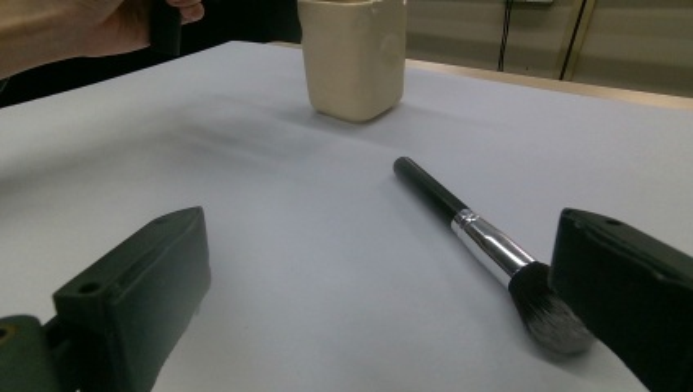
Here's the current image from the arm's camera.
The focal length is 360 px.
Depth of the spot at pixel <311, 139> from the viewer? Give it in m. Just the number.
0.333

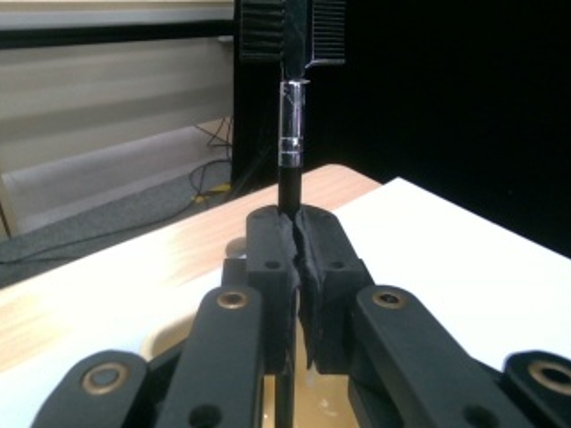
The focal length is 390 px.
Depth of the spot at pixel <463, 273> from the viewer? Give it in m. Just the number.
0.383

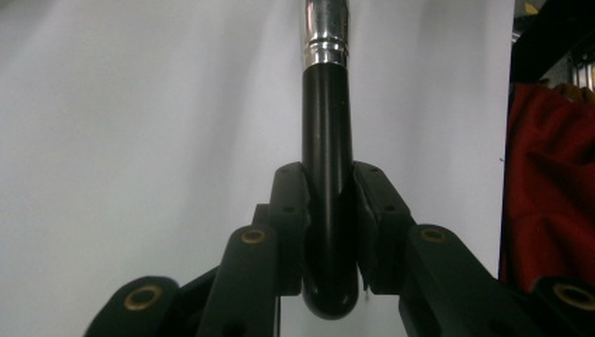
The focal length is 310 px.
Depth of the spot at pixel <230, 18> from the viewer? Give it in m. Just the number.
0.194

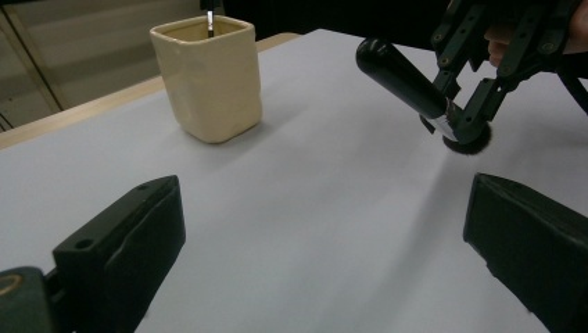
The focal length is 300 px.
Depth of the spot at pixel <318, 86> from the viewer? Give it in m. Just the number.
0.432

